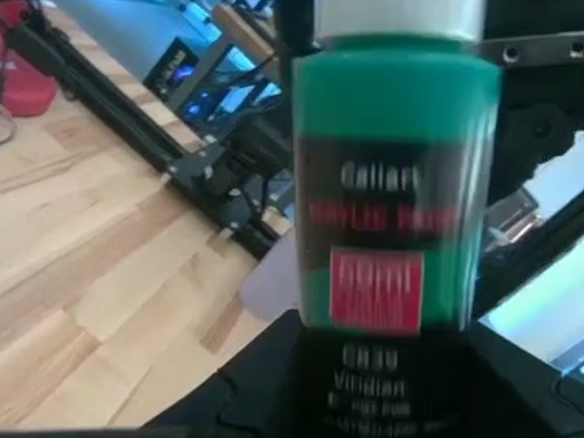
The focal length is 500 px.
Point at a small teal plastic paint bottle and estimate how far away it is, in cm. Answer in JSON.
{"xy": [394, 92], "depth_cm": 7.2}
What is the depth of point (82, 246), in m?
0.474
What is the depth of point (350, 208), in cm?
7.7
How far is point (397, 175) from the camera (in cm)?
7.5
